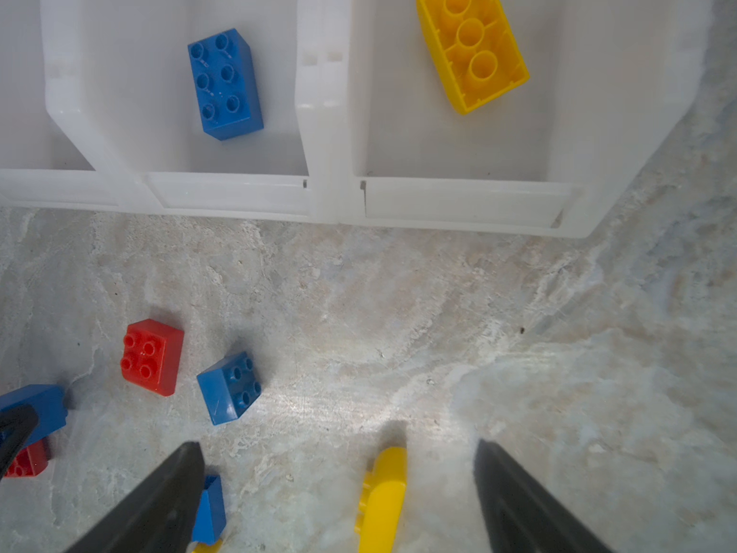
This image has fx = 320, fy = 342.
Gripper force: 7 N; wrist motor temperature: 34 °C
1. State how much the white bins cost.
Can't tell from the photo.
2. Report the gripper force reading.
7 N
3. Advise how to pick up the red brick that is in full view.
Close the fingers on two opposite flat sides of it and lift straight up.
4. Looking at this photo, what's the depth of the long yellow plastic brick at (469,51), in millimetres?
Around 163 mm
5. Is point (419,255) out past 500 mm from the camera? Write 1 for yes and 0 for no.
0
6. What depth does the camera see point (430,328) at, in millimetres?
Around 203 mm
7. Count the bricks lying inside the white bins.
There are two bricks in the white bins.
